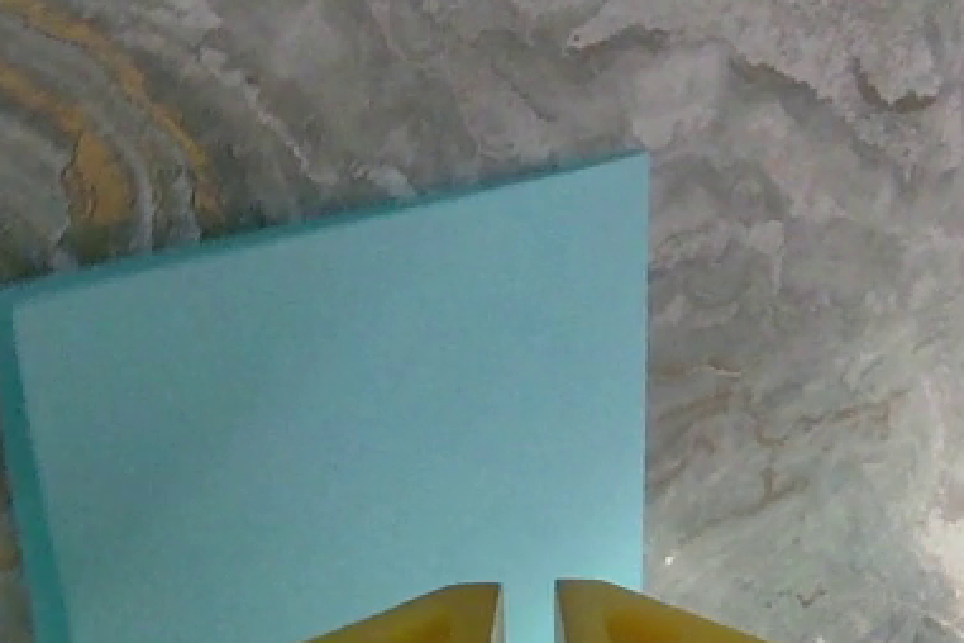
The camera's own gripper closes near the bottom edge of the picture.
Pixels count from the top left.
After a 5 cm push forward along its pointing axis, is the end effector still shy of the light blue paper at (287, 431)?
No.
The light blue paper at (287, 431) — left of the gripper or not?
Yes.
